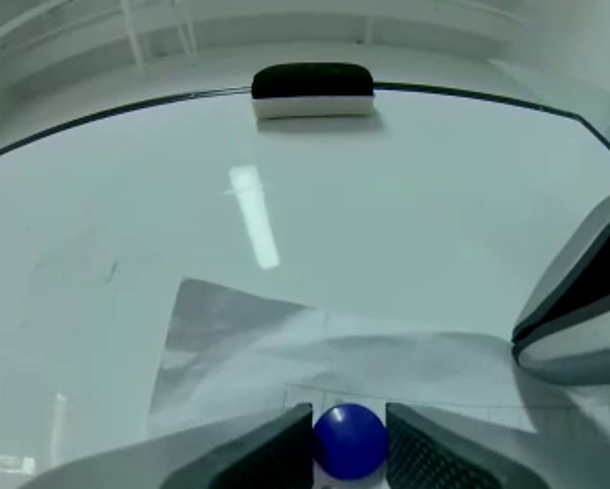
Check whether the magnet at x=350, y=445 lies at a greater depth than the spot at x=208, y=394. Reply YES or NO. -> NO
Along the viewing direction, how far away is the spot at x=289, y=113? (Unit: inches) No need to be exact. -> 9 inches
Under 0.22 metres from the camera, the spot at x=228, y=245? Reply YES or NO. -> YES
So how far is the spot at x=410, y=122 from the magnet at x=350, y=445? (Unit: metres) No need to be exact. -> 0.26 metres
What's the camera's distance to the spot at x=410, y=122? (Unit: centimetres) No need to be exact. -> 24 centimetres
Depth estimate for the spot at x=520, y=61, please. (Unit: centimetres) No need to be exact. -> 137 centimetres
